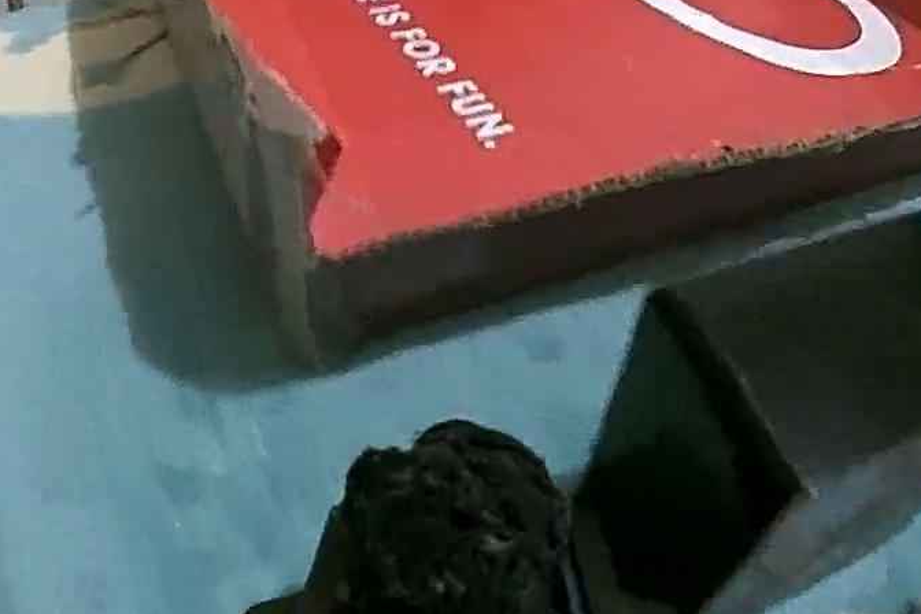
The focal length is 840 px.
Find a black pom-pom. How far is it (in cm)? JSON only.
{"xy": [461, 522], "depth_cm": 10.3}
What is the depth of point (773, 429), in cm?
10.5
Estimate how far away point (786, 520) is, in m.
0.10
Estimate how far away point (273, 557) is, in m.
0.16
